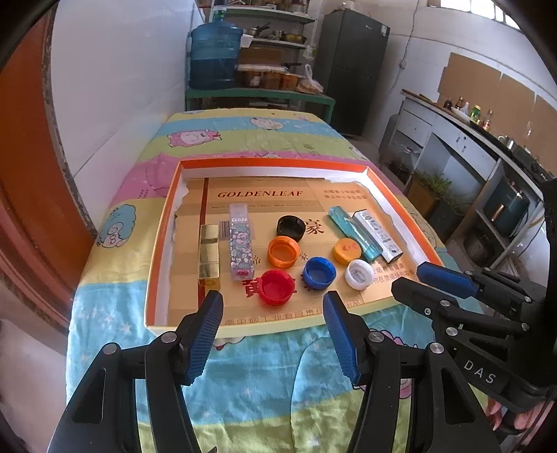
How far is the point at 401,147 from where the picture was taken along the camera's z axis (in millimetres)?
1332

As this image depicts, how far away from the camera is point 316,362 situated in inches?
5.85

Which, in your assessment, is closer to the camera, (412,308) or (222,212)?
(412,308)

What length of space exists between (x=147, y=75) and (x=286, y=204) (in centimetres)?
44.7

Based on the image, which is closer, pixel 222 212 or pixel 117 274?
pixel 117 274

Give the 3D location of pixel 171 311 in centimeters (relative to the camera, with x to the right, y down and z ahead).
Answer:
(-8.7, 6.1, 15.9)

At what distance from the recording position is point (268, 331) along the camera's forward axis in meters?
0.152

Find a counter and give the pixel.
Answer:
(444, 112)

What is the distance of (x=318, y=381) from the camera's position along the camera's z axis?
0.453ft

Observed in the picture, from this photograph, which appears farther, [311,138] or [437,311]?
[311,138]

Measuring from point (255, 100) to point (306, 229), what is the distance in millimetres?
1839

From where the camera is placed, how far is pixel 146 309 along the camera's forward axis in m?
0.125

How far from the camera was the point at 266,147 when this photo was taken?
15.61 inches

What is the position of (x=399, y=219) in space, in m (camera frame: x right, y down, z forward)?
(0.177, -0.028, 0.269)

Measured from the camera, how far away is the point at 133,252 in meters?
0.192

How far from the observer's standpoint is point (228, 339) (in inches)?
5.97

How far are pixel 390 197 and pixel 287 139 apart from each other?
0.270 m

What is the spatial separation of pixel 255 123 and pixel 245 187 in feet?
1.038
